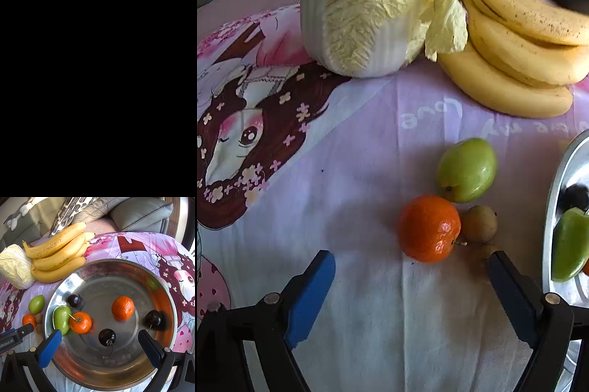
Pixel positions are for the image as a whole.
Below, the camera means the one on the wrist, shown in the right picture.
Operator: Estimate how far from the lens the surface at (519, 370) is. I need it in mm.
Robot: 108 mm
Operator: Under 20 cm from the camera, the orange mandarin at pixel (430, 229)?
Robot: Yes
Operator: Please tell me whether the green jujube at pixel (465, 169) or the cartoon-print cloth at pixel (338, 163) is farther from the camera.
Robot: The cartoon-print cloth
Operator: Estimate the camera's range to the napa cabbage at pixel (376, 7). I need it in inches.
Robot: 3.6 in
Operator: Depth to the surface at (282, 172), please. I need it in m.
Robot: 0.158 m
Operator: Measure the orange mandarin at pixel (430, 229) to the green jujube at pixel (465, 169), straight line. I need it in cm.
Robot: 4.1 cm
